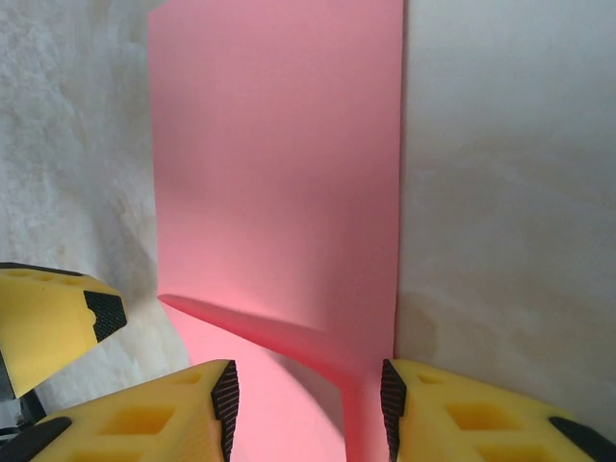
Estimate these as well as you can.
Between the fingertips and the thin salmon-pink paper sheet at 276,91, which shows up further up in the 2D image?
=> the thin salmon-pink paper sheet at 276,91
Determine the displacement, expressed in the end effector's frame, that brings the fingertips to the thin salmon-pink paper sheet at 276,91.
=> 10 millimeters left, 62 millimeters up and 49 millimeters forward
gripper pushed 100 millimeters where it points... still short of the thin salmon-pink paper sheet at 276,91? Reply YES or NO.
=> NO
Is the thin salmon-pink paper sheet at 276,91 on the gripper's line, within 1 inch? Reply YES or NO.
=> NO
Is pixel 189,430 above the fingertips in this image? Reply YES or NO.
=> NO
